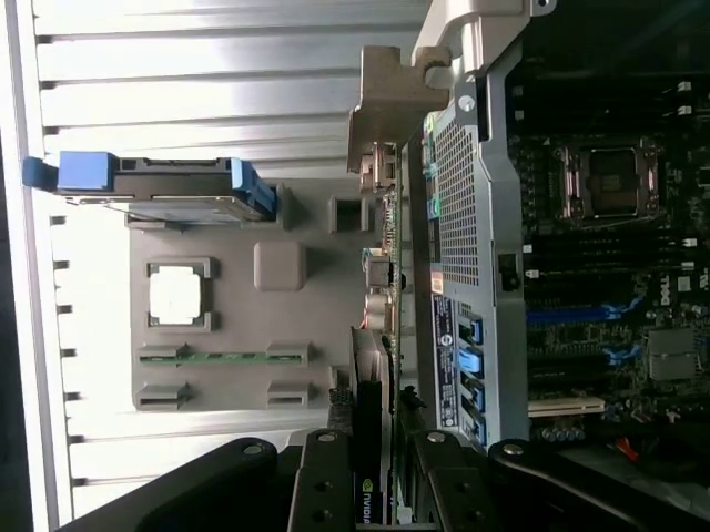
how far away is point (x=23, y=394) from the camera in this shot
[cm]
It's 39 centimetres away.

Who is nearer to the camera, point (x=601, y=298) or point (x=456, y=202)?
It looks like point (x=456, y=202) is nearer.

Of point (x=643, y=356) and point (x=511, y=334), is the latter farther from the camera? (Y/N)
N

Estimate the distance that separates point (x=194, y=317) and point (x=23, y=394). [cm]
About 18 centimetres.

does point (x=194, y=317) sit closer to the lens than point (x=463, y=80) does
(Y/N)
N

